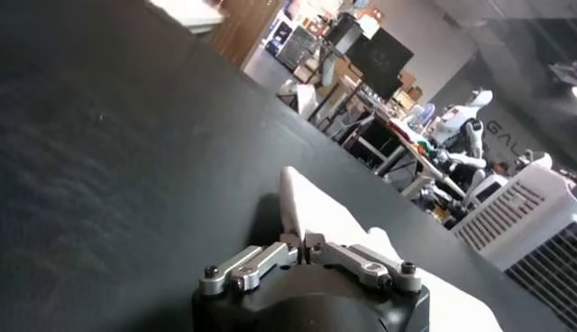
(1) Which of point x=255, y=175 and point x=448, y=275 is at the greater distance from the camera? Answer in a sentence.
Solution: Looking at point x=255, y=175 and point x=448, y=275, the one further back is point x=448, y=275.
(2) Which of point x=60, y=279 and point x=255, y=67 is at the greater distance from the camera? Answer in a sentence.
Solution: Looking at point x=60, y=279 and point x=255, y=67, the one further back is point x=255, y=67.
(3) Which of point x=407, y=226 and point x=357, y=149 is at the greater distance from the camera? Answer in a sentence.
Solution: Looking at point x=407, y=226 and point x=357, y=149, the one further back is point x=357, y=149.
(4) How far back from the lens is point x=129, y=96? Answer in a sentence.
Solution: The range from the camera to point x=129, y=96 is 26.2 cm.
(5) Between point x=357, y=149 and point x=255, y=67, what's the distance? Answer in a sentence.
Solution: Measured in 3D, the distance from point x=357, y=149 to point x=255, y=67 is 195.4 cm.
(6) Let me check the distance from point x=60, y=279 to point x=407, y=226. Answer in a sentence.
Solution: The actual distance between point x=60, y=279 and point x=407, y=226 is close to 48.7 cm.
